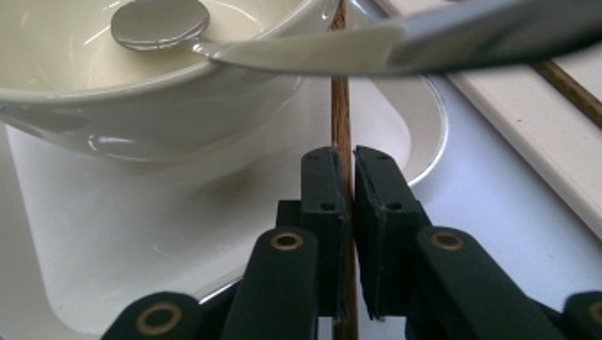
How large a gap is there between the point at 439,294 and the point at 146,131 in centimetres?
7.0

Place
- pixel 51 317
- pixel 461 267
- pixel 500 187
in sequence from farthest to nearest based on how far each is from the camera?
1. pixel 500 187
2. pixel 51 317
3. pixel 461 267

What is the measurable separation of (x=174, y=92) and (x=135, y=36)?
80 millimetres

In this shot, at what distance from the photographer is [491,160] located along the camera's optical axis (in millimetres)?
141

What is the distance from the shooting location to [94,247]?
12.7cm

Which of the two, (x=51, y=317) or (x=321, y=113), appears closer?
(x=51, y=317)

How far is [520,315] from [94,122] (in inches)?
3.31

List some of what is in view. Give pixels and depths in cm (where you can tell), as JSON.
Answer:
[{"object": "shiny metal spoon", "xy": [301, 42]}, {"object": "thin brown wooden chopstick", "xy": [339, 117]}, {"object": "cream rounded-square plate", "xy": [60, 238], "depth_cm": 12.9}, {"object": "cream ceramic bowl", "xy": [42, 31], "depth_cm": 13.5}]

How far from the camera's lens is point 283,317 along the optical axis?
0.054 metres

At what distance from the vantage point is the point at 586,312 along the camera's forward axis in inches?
2.20

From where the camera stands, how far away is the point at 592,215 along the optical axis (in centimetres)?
12.3

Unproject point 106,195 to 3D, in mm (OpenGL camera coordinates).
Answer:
(-67, -9, -136)

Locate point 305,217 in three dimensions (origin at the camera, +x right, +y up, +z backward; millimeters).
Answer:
(1, -9, -78)

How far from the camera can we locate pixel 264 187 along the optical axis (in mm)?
136

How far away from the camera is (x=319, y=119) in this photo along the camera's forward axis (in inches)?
5.83

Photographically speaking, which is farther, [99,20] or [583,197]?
[99,20]

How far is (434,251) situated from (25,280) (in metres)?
0.120

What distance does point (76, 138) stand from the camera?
0.295 ft
